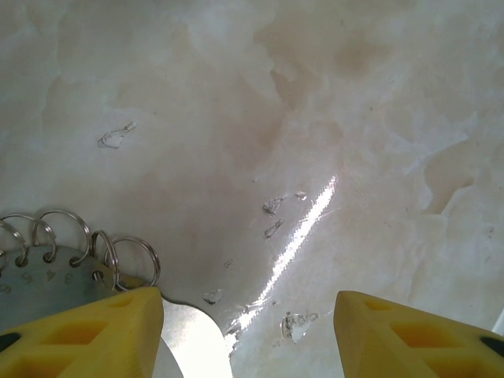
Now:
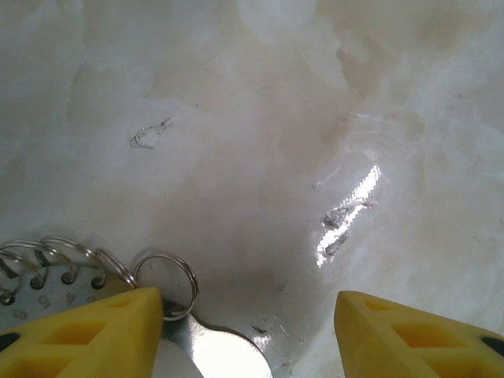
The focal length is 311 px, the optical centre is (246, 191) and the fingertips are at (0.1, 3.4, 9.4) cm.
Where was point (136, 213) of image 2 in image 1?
[104, 202]
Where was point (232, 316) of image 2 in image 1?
[187, 290]
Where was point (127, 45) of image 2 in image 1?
[95, 62]
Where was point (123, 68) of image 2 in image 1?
[91, 81]
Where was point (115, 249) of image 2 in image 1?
[88, 232]
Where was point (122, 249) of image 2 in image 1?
[91, 231]
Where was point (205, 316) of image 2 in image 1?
[165, 290]
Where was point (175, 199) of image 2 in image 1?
[137, 190]
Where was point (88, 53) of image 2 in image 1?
[61, 69]
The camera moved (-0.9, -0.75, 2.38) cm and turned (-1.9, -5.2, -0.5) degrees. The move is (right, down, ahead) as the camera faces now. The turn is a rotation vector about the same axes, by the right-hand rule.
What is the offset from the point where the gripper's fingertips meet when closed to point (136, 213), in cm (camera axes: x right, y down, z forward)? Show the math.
Same point in image 1: (104, 202)
Lens distortion: small
Without the rotation = (104, 202) rotated by (1.9, 5.2, 0.5) degrees = (137, 190)
Shift in y = 190 − 213 = -23 px
Pixels from centre = 190 − 191 = -1 px
Depth = (focal length × move down − pixels from centre × move ahead) ÷ shift = (311 × (-0.75) − (-1) × 2.38) ÷ (-23) = (-233.25 − (-2.38)) ÷ (-23) = -230.87 ÷ (-23) = 10.0 cm
Right of the camera = (x − centre x) × depth ÷ focal length = (136 − 246) × 10.0 ÷ 311 = -3.5 cm
Down from the camera = (y − centre y) × depth ÷ focal length = (213 − 191) × 10.0 ÷ 311 = 0.7 cm
From the fingertips = (right, down, depth) − fingertips = (-3.5, 0.7, 10.0) − (0.1, 3.4, 9.4) = (-3.6, -2.7, 0.6) cm
Between the fingers? no
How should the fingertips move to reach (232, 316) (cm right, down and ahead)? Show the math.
Same point in image 1: (187, 290)
Lens distortion: small
Without the rotation = (187, 290) rotated by (1.9, 5.2, 0.5) degrees = (215, 277)
Shift in y = 277 − 316 = -39 px
Pixels from centre = 277 − 191 = 86 px
Depth = (focal length × move down − pixels from centre × move ahead) ÷ shift = (311 × (-0.75) − 86 × 2.38) ÷ (-39) = (-233.25 − 204.68) ÷ (-39) = -437.93 ÷ (-39) = 11.2 cm
Right of the camera = (x − centre x) × depth ÷ focal length = (232 − 246) × 11.2 ÷ 311 = -0.5 cm
Down from the camera = (y − centre y) × depth ÷ focal length = (316 − 191) × 11.2 ÷ 311 = 4.5 cm
From the fingertips = (right, down, depth) − fingertips = (-0.5, 4.5, 11.2) − (0.1, 3.4, 9.4) = (-0.6, 1.1, 1.8) cm
Between the fingers? maybe
